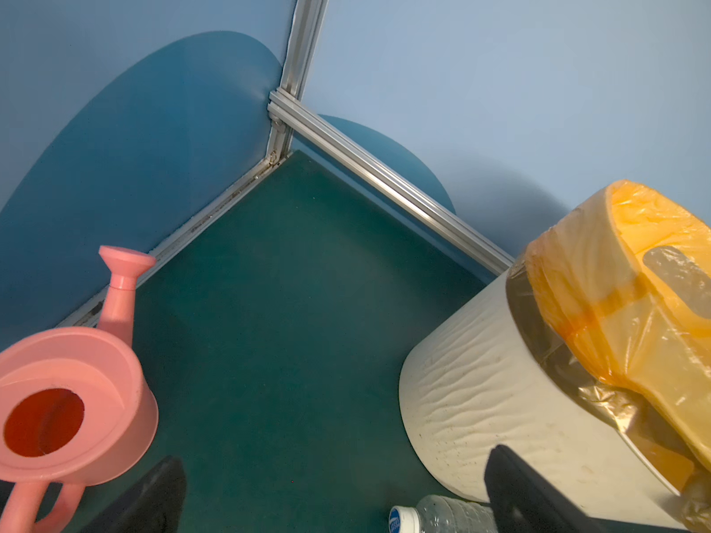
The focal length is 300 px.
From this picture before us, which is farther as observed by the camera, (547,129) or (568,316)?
(547,129)

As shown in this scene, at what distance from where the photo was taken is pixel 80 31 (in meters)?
0.208

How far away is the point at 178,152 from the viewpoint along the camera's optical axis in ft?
1.166

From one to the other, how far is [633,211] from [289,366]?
1.265 ft

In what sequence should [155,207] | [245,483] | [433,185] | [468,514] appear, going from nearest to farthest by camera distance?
[245,483], [468,514], [155,207], [433,185]

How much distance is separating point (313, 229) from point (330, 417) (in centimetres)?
28.0

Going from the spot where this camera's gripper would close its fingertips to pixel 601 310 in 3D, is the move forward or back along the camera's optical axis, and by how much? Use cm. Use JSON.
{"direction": "forward", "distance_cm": 11.4}

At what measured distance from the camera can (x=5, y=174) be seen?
0.660 ft

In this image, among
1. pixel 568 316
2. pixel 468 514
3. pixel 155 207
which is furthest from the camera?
pixel 155 207

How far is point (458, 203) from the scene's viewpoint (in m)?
0.553

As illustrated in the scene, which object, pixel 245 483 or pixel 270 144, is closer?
pixel 245 483

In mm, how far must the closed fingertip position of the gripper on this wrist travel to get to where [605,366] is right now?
196

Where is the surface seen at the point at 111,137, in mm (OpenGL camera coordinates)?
(-225, 110, -265)

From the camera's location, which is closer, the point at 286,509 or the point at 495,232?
the point at 286,509

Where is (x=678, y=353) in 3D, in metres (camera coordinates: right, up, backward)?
(0.172, -0.044, -0.173)

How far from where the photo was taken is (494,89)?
1.445ft

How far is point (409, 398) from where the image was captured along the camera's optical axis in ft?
1.254

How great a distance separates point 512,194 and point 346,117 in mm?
298

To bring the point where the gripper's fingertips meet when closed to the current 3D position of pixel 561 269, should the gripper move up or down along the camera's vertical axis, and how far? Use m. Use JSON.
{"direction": "up", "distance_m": 0.055}

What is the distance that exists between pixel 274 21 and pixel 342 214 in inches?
10.70

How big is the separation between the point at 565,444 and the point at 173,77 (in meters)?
0.458

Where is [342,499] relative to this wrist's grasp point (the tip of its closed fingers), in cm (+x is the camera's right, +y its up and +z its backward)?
(-0.6, -18.6, -22.6)

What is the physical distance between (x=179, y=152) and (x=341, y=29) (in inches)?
11.29

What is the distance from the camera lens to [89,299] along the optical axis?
0.320m

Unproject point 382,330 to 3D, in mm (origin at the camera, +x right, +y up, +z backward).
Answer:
(39, -95, -461)

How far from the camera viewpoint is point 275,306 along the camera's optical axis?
1.319 ft

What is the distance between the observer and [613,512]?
0.750 feet
